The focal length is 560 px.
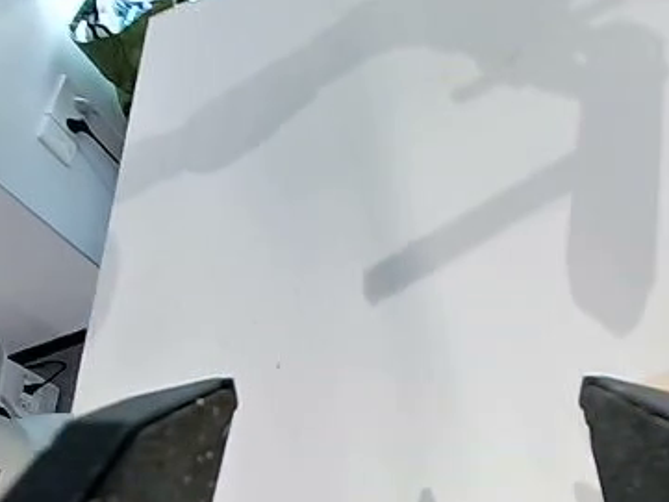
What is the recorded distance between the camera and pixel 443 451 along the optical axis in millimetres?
220

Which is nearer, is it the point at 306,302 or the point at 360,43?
the point at 306,302

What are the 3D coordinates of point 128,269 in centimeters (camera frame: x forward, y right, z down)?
(39.4, -13.3, 1.4)

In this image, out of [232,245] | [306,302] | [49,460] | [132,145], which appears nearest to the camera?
[49,460]

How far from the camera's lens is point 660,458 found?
67 mm

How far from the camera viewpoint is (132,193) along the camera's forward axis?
45.2 cm

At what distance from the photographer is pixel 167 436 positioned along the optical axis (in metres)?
0.080

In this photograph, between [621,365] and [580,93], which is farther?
[580,93]

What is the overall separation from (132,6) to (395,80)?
1285mm

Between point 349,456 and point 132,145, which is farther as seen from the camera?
point 132,145

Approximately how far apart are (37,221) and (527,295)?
3.880 feet

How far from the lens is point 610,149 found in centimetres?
29.0

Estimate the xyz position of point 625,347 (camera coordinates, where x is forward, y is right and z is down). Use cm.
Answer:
(21.7, 12.0, 3.8)

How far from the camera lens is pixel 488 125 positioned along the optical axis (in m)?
0.341

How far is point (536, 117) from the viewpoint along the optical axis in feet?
1.078

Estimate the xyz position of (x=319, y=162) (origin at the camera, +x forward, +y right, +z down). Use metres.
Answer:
(0.385, -0.008, -0.056)

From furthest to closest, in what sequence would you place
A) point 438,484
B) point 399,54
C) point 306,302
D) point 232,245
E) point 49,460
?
point 399,54, point 232,245, point 306,302, point 438,484, point 49,460

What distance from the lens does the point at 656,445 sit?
0.223 ft

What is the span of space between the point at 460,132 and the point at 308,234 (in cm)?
10.9

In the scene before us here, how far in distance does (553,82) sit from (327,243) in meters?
0.164

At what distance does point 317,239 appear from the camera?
1.108ft

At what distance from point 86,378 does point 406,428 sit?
20.5 centimetres
